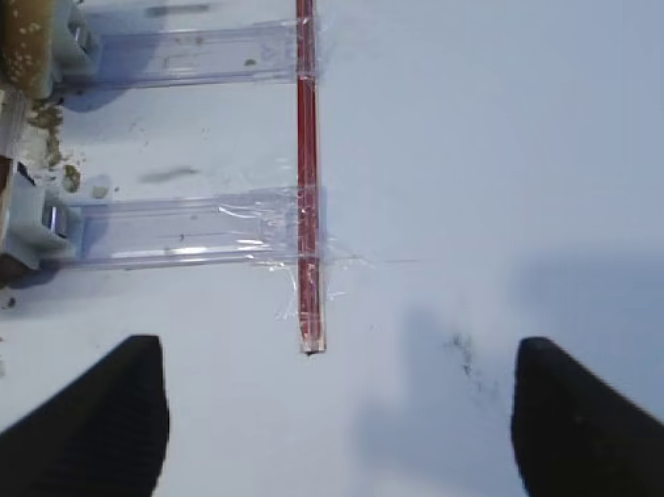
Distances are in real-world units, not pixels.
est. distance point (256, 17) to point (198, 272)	159 mm
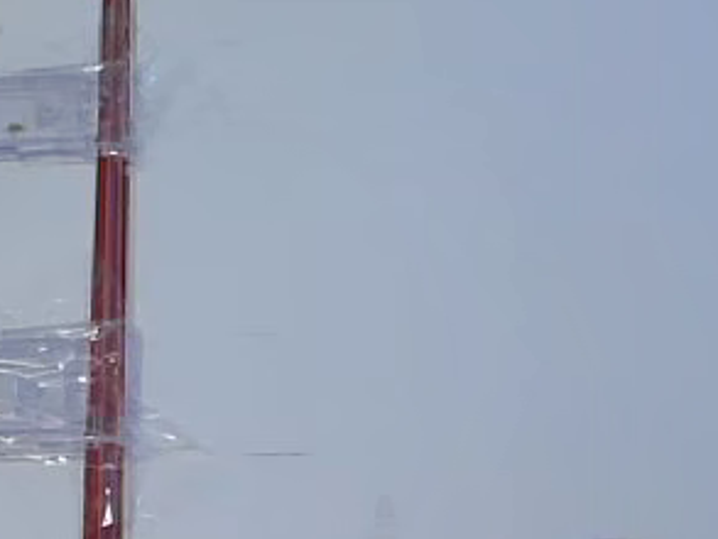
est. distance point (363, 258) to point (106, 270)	78 mm
